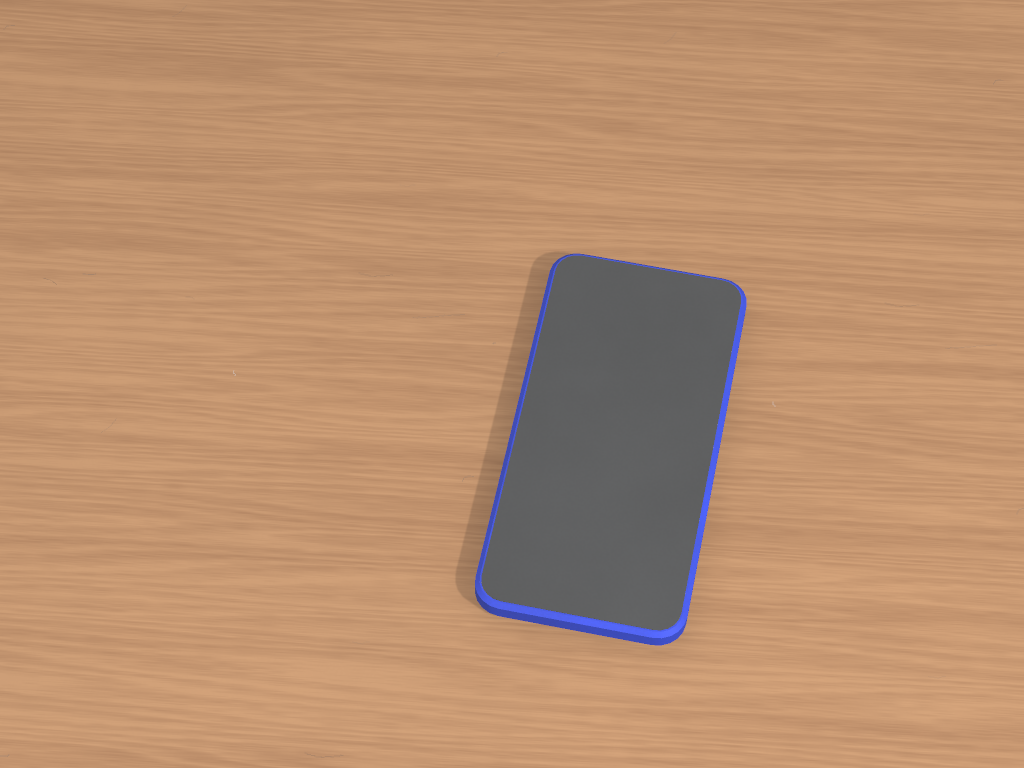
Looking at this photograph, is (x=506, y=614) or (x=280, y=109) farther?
(x=280, y=109)

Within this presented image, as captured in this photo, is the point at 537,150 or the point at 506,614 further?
the point at 537,150

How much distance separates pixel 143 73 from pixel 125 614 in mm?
225

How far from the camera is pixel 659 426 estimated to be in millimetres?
865

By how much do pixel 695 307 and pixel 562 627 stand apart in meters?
0.13

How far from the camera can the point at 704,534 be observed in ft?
2.79

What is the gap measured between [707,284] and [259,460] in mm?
166

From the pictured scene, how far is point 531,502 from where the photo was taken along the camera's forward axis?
848 mm

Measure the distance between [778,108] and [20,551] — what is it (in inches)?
12.54

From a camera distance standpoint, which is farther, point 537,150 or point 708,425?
point 537,150

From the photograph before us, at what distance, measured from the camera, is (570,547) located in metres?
0.84

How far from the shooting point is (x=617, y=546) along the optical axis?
83.9 cm

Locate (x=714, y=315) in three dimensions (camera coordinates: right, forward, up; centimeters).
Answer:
(6.9, 88.9, 2.3)

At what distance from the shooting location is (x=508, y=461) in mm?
856

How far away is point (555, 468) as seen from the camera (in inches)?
33.66

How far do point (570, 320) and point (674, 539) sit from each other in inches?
3.61

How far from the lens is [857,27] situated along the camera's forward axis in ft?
3.19

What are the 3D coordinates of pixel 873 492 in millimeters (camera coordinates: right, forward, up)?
(120, 861, -36)

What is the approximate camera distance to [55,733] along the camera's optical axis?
80.9cm

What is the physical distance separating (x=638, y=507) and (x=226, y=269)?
0.567 feet

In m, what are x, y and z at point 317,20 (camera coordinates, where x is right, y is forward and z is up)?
(-0.073, 0.970, 0.136)
